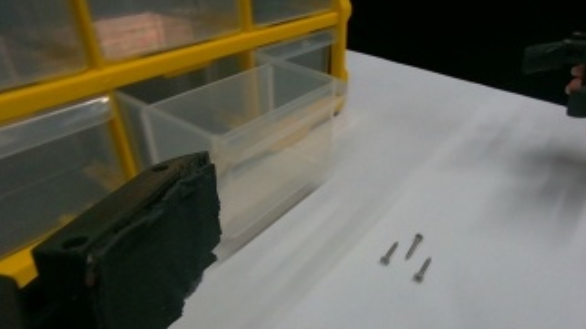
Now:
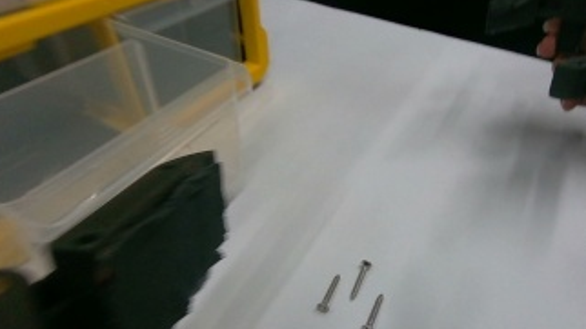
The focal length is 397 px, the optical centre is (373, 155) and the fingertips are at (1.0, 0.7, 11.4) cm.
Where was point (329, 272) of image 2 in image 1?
[390, 239]
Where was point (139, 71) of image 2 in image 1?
[265, 86]
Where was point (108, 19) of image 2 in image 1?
[252, 51]
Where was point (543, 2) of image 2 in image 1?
[569, 52]
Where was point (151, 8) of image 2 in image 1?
[277, 46]
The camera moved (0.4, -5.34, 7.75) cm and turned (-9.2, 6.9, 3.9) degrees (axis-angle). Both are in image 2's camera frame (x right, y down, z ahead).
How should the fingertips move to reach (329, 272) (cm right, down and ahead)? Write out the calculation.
Match in image 1: (390, 239)
Lens distortion: small
Without the rotation = (390, 239) rotated by (9.2, -6.9, -3.9) degrees = (346, 174)
Shift in y = 174 − 272 = -98 px
Pixels from centre = 174 − 155 = 19 px
Depth = (focal length × move down − pixels from centre × move ahead) ÷ shift = (397 × (-5.34) − 19 × 7.75) ÷ (-98) = (-2119.98 − 147.25) ÷ (-98) = -2267.23 ÷ (-98) = 23.1 cm
Right of the camera = (x − centre x) × depth ÷ focal length = (329 − 373) × 23.1 ÷ 397 = -2.6 cm
Down from the camera = (y − centre y) × depth ÷ focal length = (272 − 155) × 23.1 ÷ 397 = 6.8 cm
From the fingertips = (right, down, depth) − fingertips = (-2.6, 6.8, 23.1) − (1.0, 0.7, 11.4) = (-3.6, 6.1, 11.7) cm
If I closed now, would that point be between the fingertips? no
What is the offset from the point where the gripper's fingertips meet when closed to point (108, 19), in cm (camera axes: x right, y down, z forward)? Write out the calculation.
Match in image 1: (252, 51)
Lens distortion: small
Without the rotation = (252, 51) rotated by (9.2, -6.9, -3.9) degrees = (179, -16)
Shift in x = 179 − 108 = 71 px
Pixels from centre = 179 − 373 = -194 px
Depth = (focal length × move right − pixels from centre × move ahead) ÷ shift = (397 × 0.4 − (-194) × 7.75) ÷ 71 = (158.8 − (-1503.5)) ÷ 71 = 1662.3 ÷ 71 = 23.4 cm
Right of the camera ≈ -15.8 cm
Down from the camera ≈ -8.1 cm
From the fingertips = (right, down, depth) − fingertips = (-15.8, -8.1, 23.4) − (1.0, 0.7, 11.4) = (-16.8, -8.8, 12.0) cm
If I closed now, would that point be between the fingertips? no
